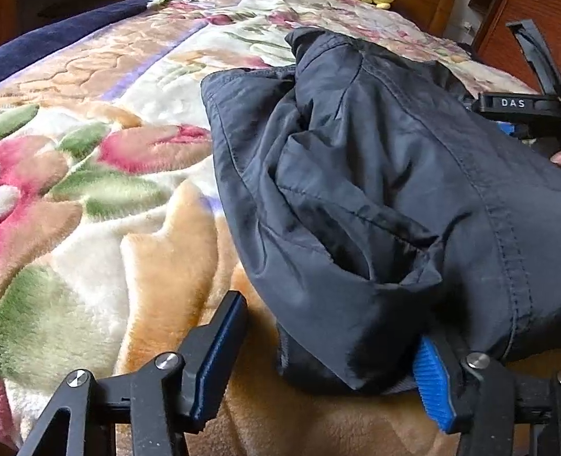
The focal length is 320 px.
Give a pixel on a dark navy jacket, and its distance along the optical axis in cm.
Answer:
(382,193), 11.4 cm

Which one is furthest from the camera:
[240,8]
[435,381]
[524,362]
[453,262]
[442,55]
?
[442,55]

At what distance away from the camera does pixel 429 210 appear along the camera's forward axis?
0.353 feet

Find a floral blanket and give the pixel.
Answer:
[42,193]

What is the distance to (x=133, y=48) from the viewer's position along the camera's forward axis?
342mm

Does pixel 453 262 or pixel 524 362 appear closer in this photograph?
pixel 453 262

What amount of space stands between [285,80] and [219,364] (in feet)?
0.541

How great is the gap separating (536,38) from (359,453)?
1.034ft

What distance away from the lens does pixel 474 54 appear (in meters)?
1.316

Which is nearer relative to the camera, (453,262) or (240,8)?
(453,262)

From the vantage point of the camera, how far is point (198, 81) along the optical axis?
0.294 m

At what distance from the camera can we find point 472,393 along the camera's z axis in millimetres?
61

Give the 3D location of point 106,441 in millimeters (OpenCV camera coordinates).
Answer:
(-47, 55, 61)

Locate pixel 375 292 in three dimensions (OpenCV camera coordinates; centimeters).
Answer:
(2.5, 1.7, 8.2)

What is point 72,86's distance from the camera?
243 millimetres

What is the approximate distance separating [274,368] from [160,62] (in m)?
0.345

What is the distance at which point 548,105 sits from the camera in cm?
18.1

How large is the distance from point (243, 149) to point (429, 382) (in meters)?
0.127

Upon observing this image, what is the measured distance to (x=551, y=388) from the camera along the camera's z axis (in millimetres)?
53
